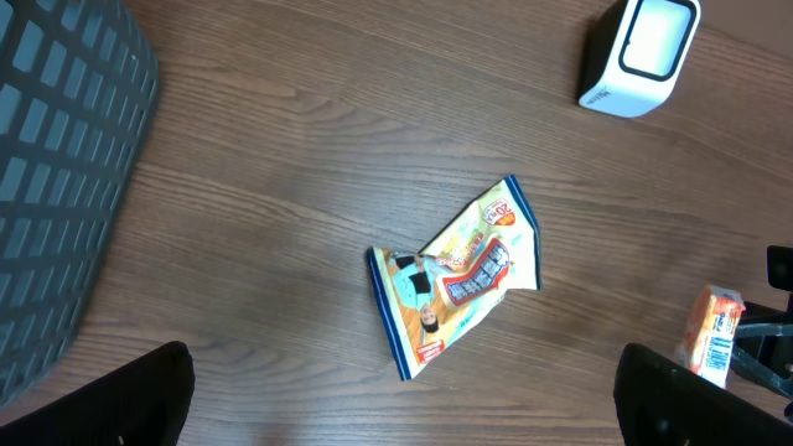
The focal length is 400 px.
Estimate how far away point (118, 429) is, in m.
0.074
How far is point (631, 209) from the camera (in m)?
0.511
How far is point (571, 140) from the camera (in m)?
0.500
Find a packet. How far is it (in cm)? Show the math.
Position in the image: (441, 285)
Edge pixels: (382, 318), (540, 235)
Size in pixels = sqrt((540 - 382)^2 + (318 - 235)^2) = 178 px
Actual size ≈ 19.7 cm
Depth = focal length * actual size / size in pixels = 400 * 19.7 / 178 = 44.3 cm
